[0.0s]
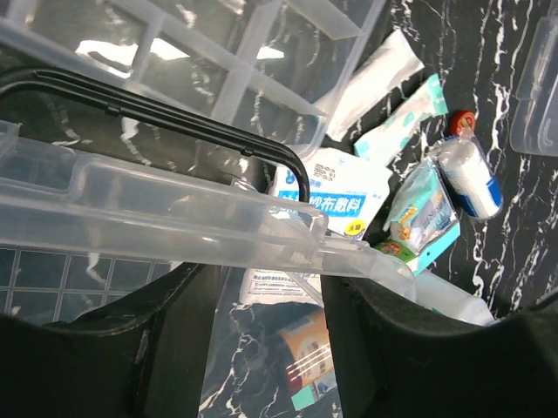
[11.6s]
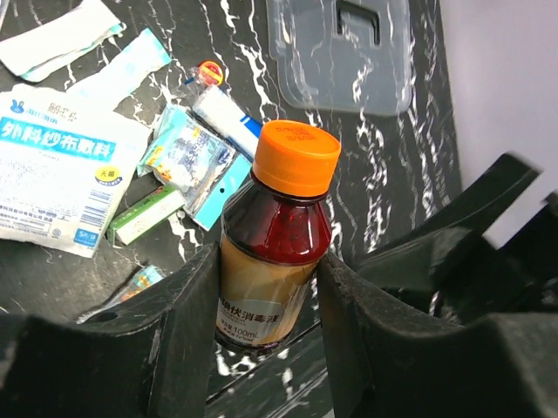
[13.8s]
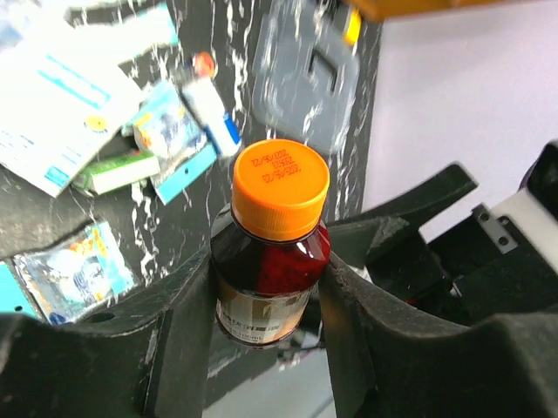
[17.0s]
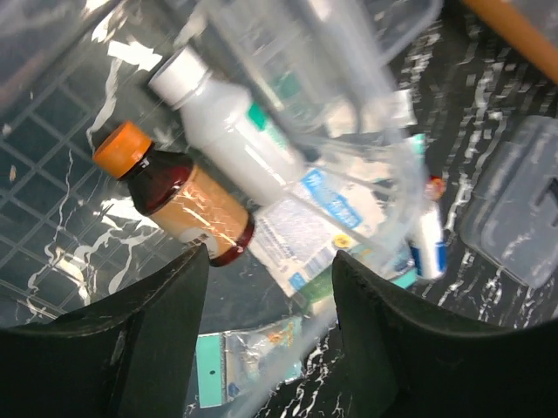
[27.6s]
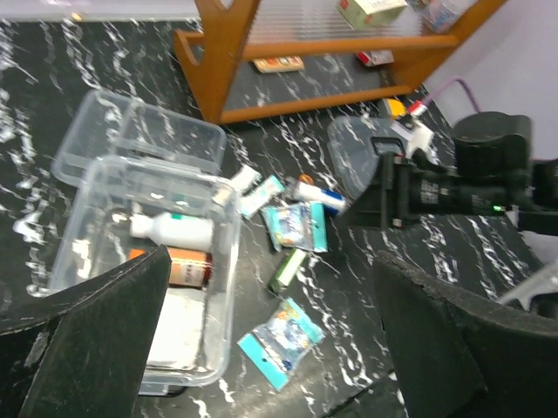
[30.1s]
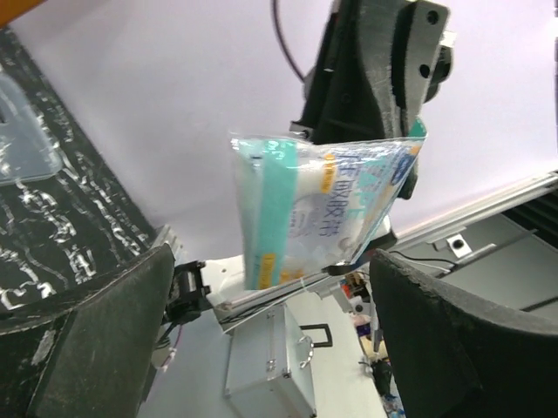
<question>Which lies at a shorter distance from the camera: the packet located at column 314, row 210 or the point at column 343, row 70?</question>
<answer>the packet located at column 314, row 210</answer>
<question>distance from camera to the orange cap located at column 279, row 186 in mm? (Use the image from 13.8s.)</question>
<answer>about 98 mm</answer>
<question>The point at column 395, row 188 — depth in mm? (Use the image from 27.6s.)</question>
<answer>about 432 mm</answer>
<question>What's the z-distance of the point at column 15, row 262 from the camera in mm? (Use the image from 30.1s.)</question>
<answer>about 421 mm</answer>
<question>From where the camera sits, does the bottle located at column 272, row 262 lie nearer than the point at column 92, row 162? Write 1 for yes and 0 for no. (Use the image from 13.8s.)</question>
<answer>1</answer>
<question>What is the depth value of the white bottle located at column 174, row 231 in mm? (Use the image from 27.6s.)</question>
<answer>about 428 mm</answer>
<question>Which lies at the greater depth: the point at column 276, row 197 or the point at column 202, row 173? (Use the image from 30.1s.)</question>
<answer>the point at column 202, row 173</answer>
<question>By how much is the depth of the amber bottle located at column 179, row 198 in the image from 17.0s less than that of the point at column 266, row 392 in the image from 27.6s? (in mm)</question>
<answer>244 mm</answer>
